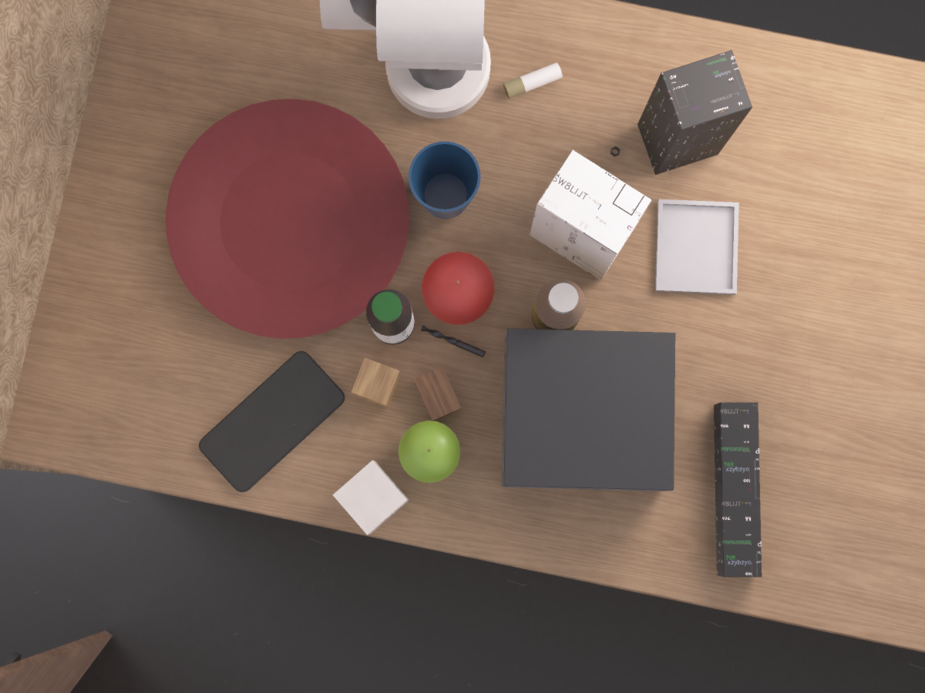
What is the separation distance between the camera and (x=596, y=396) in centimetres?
151.6

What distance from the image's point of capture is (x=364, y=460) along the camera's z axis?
5.263 feet

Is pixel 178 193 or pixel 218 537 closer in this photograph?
pixel 178 193

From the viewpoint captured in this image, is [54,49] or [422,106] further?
[422,106]

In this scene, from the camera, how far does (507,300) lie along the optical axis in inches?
63.91

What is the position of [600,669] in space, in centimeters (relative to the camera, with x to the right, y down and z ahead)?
(21.8, 51.3, 231.9)

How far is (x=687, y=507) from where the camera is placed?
1.599 meters

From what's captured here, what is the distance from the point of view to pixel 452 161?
159.3cm

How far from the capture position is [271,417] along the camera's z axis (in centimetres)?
160.1

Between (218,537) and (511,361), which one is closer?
(511,361)

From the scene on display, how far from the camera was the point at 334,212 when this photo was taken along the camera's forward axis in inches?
64.18

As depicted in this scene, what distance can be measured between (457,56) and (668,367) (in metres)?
0.405

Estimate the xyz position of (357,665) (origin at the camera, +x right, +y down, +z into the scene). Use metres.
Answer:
(-0.167, 0.508, 2.319)

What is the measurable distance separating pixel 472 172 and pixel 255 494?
0.424 m

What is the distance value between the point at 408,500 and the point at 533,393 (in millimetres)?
196

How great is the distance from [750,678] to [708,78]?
1.197 meters

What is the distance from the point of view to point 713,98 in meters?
1.445
